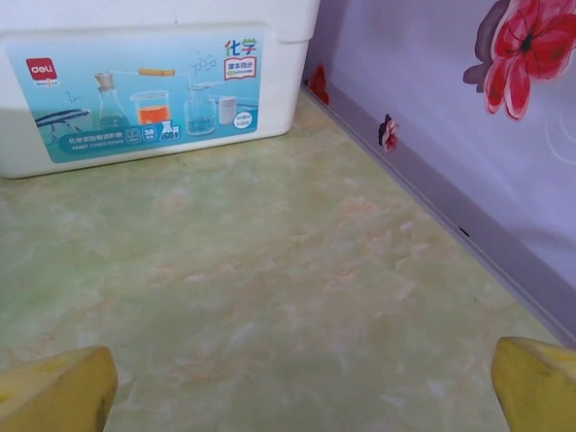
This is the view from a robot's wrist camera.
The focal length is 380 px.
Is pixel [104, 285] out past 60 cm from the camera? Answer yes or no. No
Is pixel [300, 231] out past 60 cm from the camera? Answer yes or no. No
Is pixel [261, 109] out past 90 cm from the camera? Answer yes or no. No
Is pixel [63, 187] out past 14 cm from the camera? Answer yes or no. Yes
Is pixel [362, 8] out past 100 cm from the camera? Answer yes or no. No
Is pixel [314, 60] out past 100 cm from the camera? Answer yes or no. No
